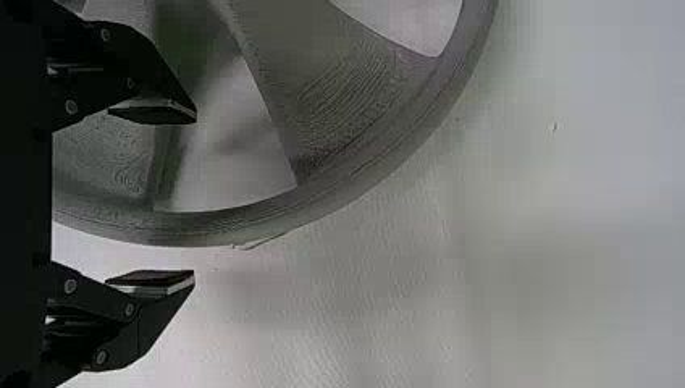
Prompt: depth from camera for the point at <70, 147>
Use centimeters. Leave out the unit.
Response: 16.3

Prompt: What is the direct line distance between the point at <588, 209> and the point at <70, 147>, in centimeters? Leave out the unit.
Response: 26.3

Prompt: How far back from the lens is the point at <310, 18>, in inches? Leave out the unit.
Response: 6.7

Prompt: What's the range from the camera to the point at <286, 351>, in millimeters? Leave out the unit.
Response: 187

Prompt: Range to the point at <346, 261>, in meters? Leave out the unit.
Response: 0.189

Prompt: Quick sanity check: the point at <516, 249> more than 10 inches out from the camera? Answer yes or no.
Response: No.

